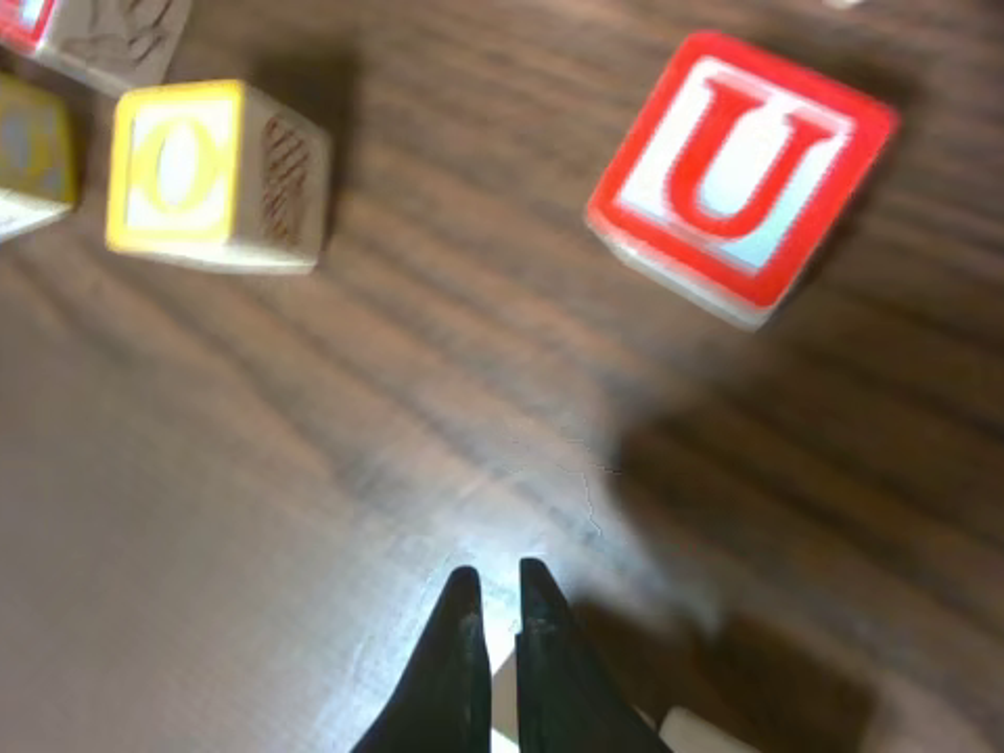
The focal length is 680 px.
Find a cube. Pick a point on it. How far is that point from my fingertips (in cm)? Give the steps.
Where the fingertips would meet: at (479, 622), depth ≈ 9.5 cm
Cube: at (220, 157), depth ≈ 12.2 cm
Ahead = object depth − fingertip depth = 12.2 − 9.5 = 2.7 cm
Right of the fingertips ≈ -4.7 cm
Down from the fingertips ≈ -7.3 cm
Straight-line distance = √(ahead² + right² + down²) = √(2.7² + (-4.7)² + (-7.3)²) = 9.1 cm
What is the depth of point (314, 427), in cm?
14.9
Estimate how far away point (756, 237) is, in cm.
9.1
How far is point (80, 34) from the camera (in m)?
0.14
